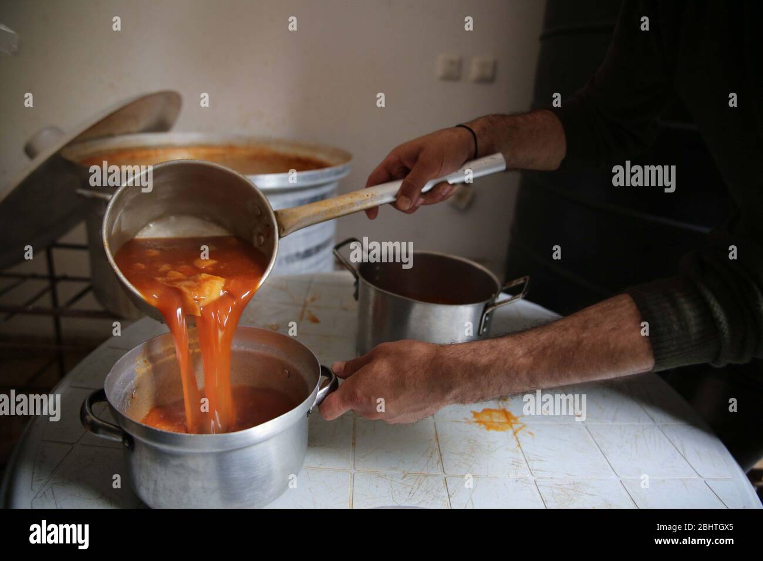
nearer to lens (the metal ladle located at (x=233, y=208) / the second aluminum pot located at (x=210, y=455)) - the second aluminum pot
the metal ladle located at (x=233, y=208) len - 45.0 cm
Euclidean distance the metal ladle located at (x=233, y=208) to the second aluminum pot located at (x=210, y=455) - 30.0 cm
